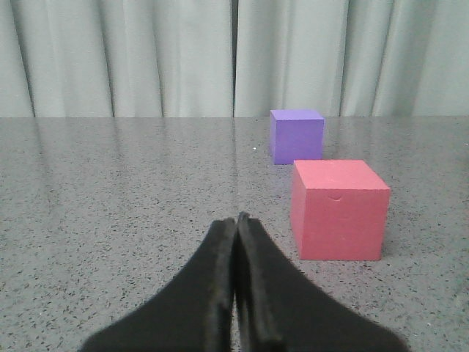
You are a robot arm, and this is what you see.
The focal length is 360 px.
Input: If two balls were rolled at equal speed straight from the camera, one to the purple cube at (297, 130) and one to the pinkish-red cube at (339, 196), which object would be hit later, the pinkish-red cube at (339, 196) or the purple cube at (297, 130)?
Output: The purple cube
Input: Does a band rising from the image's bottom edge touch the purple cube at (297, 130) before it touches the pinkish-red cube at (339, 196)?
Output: No
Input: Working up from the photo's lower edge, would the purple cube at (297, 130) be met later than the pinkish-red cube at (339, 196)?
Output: Yes
